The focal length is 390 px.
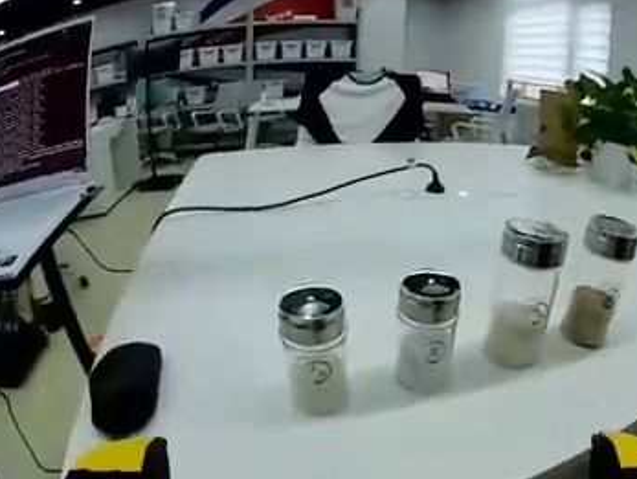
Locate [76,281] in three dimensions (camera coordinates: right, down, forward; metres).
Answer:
(-1.533, 0.222, 2.065)

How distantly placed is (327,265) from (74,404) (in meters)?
1.394

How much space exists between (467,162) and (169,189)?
3.307 m

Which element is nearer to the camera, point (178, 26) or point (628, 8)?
point (628, 8)

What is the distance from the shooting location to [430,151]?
1181 millimetres

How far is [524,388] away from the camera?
0.883 ft

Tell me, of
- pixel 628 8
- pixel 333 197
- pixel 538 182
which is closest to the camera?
pixel 333 197

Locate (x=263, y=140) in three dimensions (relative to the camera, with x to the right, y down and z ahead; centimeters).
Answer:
(-63.8, -111.0, 423.1)

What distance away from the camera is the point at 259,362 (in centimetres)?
32.6

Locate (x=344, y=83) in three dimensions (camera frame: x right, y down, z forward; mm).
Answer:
(82, -602, 1406)

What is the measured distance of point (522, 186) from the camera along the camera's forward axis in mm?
833

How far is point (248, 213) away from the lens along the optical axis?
67.5cm

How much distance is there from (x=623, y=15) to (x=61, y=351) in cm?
433.6

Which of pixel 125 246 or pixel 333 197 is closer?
pixel 333 197

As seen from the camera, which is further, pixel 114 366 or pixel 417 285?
pixel 114 366

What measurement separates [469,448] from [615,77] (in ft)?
11.030

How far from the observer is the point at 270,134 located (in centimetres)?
426.7

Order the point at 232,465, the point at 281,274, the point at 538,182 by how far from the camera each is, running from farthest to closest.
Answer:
1. the point at 538,182
2. the point at 281,274
3. the point at 232,465

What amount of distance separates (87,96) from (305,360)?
475 mm

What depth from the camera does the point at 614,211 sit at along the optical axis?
674 millimetres

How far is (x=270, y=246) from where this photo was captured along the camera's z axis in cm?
54.7

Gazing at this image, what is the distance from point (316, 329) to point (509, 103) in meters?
3.038

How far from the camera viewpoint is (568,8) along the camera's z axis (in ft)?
8.587
